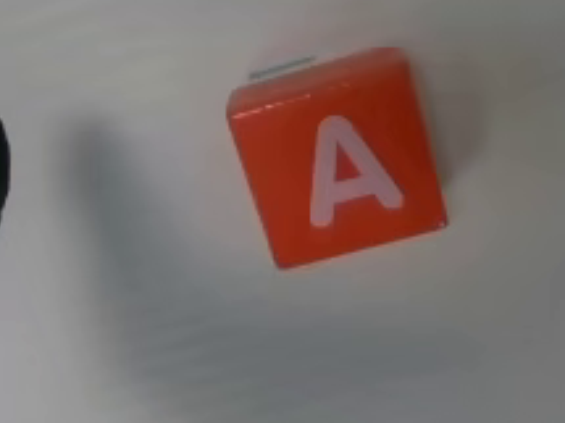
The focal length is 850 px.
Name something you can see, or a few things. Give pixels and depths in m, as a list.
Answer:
- block (337, 161): 0.136 m

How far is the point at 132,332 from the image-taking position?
0.17m

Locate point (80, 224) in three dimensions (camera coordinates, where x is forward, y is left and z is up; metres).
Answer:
(0.156, 0.038, -0.002)

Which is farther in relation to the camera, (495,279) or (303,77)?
(495,279)

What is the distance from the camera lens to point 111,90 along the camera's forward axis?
0.482 ft

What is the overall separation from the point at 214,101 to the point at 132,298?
4.2cm

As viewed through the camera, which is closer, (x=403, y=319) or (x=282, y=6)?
(x=282, y=6)

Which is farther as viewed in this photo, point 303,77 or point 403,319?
point 403,319

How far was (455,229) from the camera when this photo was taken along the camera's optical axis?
156 millimetres

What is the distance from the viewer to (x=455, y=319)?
0.536ft

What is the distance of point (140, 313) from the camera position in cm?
16.3

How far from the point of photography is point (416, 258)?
0.16 m

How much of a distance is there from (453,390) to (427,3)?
0.08 meters

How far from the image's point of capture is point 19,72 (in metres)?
0.15

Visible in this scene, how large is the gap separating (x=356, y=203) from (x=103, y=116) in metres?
0.05

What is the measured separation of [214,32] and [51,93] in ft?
0.10

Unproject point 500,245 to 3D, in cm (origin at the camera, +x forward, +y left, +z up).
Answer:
(15.8, -4.0, -0.6)

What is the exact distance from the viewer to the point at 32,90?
147 mm
